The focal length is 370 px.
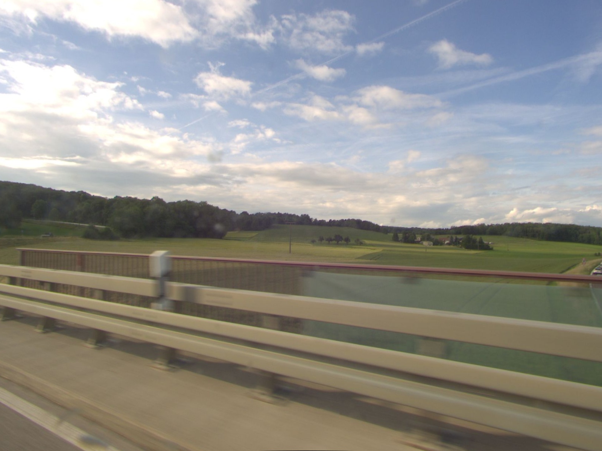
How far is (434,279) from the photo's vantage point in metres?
72.4

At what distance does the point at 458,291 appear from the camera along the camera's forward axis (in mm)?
53249

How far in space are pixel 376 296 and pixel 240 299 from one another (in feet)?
55.4

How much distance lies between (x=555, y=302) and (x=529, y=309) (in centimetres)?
1115

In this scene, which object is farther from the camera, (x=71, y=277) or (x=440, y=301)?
(x=440, y=301)

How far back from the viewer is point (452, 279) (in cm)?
7249

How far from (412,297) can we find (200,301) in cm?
2585

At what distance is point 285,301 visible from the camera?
1671 inches

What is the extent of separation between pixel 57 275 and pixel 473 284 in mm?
67460

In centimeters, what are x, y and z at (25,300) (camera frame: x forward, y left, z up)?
(493, 367, -95)

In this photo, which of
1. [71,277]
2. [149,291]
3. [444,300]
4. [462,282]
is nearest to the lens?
[149,291]

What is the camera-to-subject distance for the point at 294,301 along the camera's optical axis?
41.8m

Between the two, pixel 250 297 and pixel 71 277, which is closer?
pixel 71 277

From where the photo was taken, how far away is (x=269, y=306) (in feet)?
129

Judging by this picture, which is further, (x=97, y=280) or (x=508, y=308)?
(x=508, y=308)

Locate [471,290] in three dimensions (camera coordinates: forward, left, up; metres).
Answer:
(54.32, -25.25, -9.19)

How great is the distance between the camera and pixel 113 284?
4.30 meters

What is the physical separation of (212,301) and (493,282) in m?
57.5

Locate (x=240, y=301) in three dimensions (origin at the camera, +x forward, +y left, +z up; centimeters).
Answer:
(4157, 674, -814)

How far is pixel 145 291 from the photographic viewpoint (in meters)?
3.51

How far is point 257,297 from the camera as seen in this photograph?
44.3 m

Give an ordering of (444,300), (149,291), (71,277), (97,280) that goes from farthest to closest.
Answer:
(444,300)
(71,277)
(97,280)
(149,291)

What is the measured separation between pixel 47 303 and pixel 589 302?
177 ft
